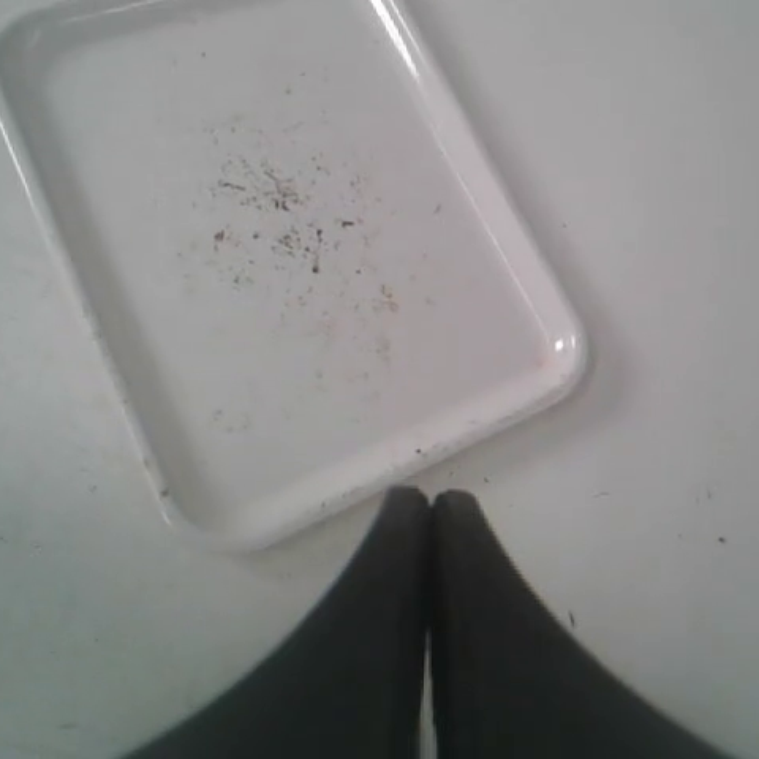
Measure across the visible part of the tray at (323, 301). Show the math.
Actual span ≈ 19.2 cm
Edge pixels: (84, 309), (467, 124)
Span in the image = √((467 − 84)² + (309 − 124)²) = 425 px
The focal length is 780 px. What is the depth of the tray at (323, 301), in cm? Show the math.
Distance = focal length × actual span ÷ span in the image = 780 × 19.2 ÷ 425 = 35.2 cm
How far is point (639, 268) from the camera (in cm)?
38.0
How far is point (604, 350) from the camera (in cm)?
36.3
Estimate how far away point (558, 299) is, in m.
0.359
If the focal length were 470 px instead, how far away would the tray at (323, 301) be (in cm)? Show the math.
Distance = focal length × actual span ÷ span in the image = 470 × 19.2 ÷ 425 = 21.2 cm
